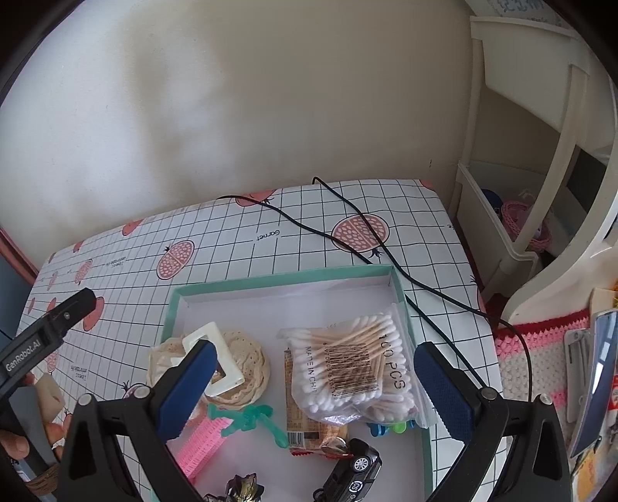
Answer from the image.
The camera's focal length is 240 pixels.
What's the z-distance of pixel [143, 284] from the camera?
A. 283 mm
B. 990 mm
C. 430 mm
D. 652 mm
A
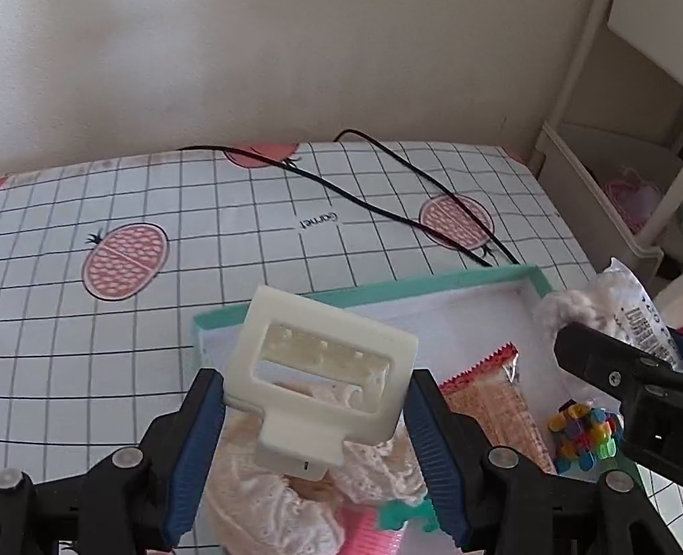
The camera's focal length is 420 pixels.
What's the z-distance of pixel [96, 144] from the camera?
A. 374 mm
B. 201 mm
A
